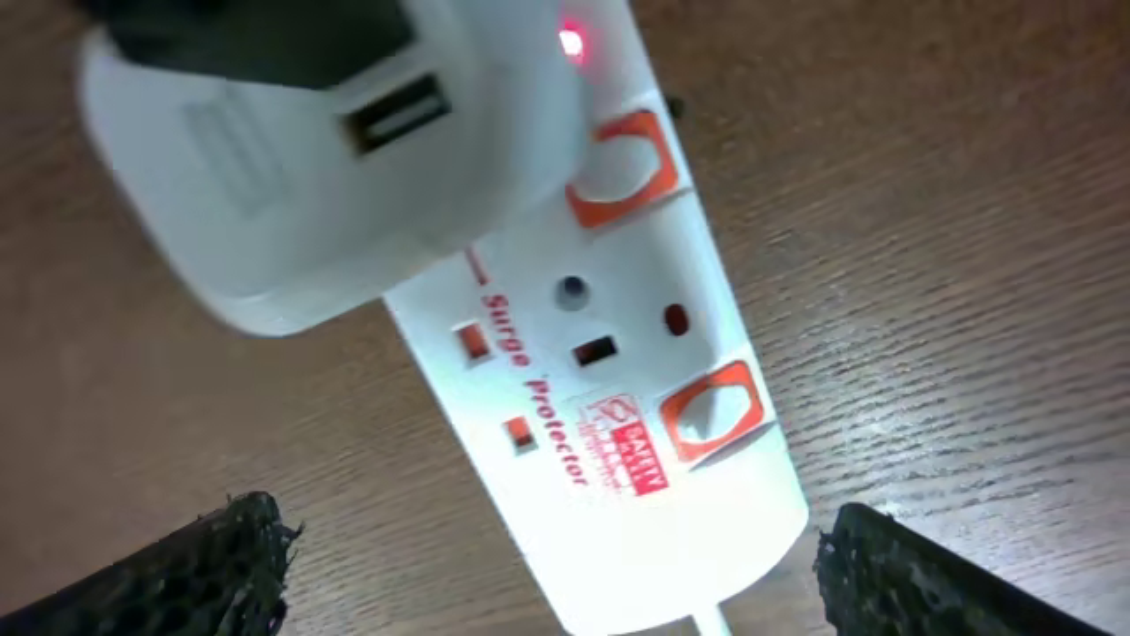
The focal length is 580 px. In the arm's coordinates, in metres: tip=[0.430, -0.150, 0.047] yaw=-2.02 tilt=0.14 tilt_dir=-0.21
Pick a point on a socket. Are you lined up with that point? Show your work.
Socket: at (601, 355)
Where the gripper would land: (564, 442)
Offset right in the picture ≈ 0.007 m
Offset up in the picture ≈ 0.019 m
Picture right, in the arm's axes = (cos(yaw), sin(yaw)) = (cos(-2.02), sin(-2.02)) = (-0.434, -0.901)
Picture up, in the arm's axes = (-sin(yaw), cos(yaw)) = (0.901, -0.434)
Move = offset right · picture right + offset up · picture up = 0.007 · (-0.434, -0.901) + 0.019 · (0.901, -0.434) = (0.014, -0.015) m
Target = tip + move = (0.430, -0.150) + (0.014, -0.015) = (0.444, -0.165) m
Length of the move = √(0.014² + (-0.015)²) = 0.021 m
Lined up (within 0.02 m)? 0.021 ≥ 0.02, so no
